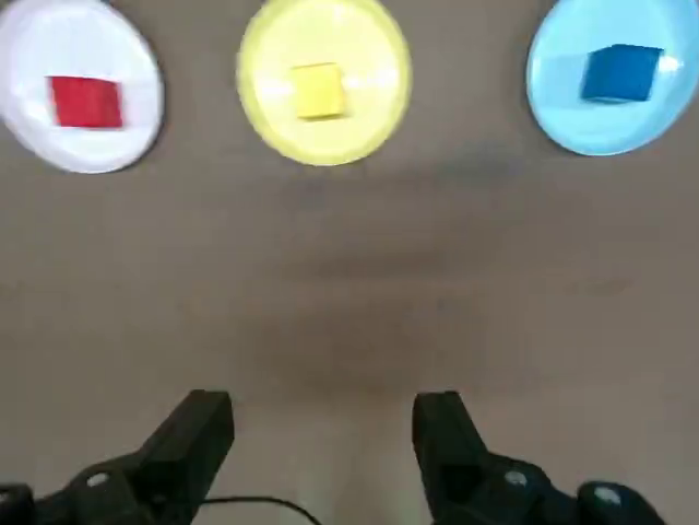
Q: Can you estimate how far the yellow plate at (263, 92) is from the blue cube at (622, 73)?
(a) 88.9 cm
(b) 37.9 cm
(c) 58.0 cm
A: (b) 37.9 cm
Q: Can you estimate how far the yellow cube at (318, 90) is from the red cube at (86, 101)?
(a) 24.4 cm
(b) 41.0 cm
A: (a) 24.4 cm
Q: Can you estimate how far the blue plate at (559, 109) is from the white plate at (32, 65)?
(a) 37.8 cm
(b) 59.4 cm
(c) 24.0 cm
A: (b) 59.4 cm
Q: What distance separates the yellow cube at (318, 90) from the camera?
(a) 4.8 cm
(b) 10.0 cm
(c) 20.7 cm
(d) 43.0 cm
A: (d) 43.0 cm
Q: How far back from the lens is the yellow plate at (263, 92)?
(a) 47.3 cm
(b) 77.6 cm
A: (a) 47.3 cm
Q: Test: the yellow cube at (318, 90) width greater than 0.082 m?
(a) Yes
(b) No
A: (b) No
